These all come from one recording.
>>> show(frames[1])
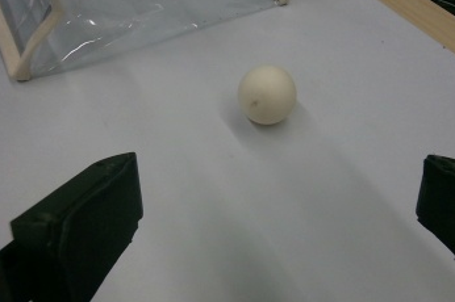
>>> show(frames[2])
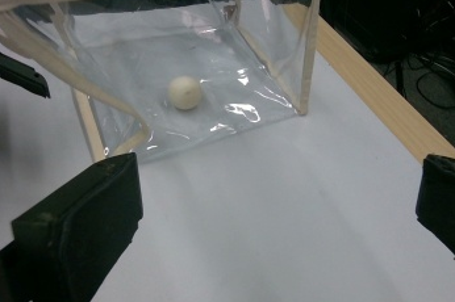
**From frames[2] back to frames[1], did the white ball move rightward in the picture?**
yes

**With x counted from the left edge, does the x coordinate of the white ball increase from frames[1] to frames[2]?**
no

